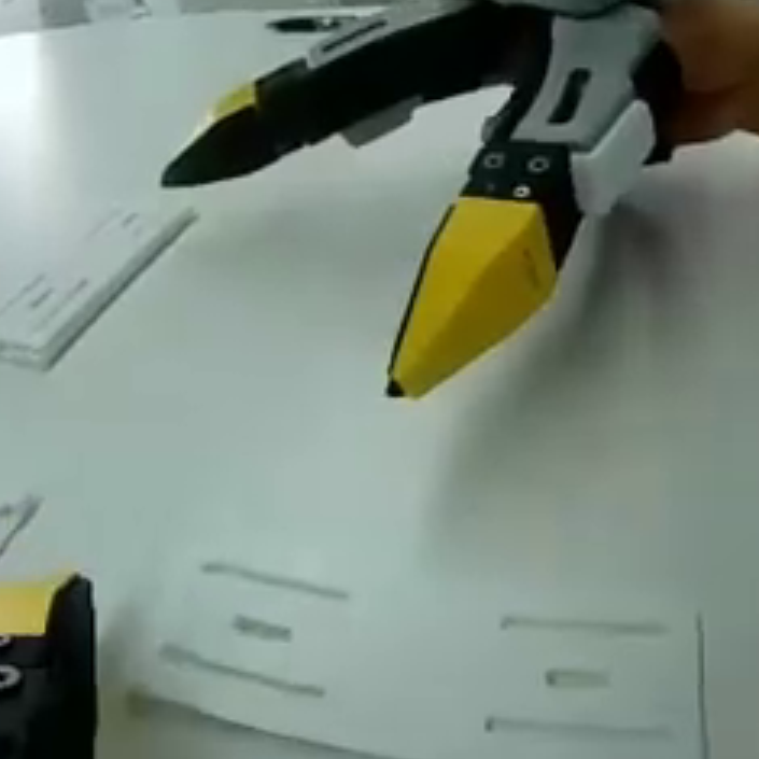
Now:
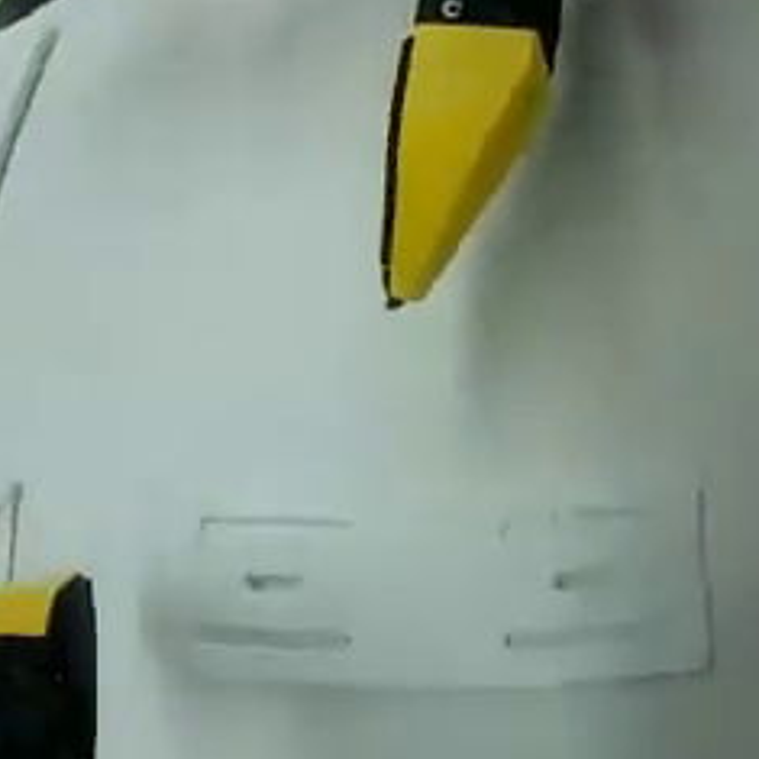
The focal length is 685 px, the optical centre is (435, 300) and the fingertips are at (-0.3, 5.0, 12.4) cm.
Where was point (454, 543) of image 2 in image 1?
[449, 629]
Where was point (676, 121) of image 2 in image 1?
[681, 348]
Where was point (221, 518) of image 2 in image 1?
[223, 566]
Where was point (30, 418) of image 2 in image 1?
[77, 455]
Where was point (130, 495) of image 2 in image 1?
[148, 531]
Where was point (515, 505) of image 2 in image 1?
[512, 606]
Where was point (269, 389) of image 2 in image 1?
[305, 481]
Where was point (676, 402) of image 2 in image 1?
[675, 546]
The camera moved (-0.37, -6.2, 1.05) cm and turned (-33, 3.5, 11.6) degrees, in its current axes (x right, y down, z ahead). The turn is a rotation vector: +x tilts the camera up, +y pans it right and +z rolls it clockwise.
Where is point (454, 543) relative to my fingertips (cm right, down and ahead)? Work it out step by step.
Same point in image 1: (449, 629)
Lens distortion: large, but it mostly cancels out here
Without the rotation = (449, 629) rotated by (33, -3.5, -11.6) degrees = (428, 210)
Parallax in y = 210 - 543 = -333 px
Pixels from centre = 210 - 300 = -90 px
Depth = (focal length * move down - pixels from centre * move ahead) / parallax = (685 * (-6.2) - (-90) * 1.05) / (-333) = (-4247 - (-94.5)) / (-333) = -4152.5 / (-333) = 12.5 cm
Right of the camera: about 0.4 cm
Down from the camera: about 4.6 cm
From the fingertips = (right, down, depth) - fingertips = (0.4, 4.6, 12.5) - (-0.3, 5.0, 12.4) = (0.7, -0.4, 0.1) cm
Between the fingers? yes
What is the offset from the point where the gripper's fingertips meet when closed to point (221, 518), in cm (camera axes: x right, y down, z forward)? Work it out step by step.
Same point in image 1: (223, 566)
Lens distortion: large, but it mostly cancels out here
Without the rotation = (223, 566) rotated by (33, -3.5, -11.6) degrees = (207, 201)
Parallax in y = 201 - 518 = -317 px
Pixels from centre = 201 - 300 = -99 px
Depth = (focal length * move down - pixels from centre * move ahead) / parallax = (685 * (-6.2) - (-99) * 1.05) / (-317) = (-4247 - (-103.95)) / (-317) = -4143.05 / (-317) = 13.1 cm
Right of the camera: about -4.4 cm
Down from the camera: about 4.5 cm
From the fingertips = (right, down, depth) - fingertips = (-4.4, 4.5, 13.1) - (-0.3, 5.0, 12.4) = (-4.1, -0.5, 0.7) cm
Between the fingers? maybe
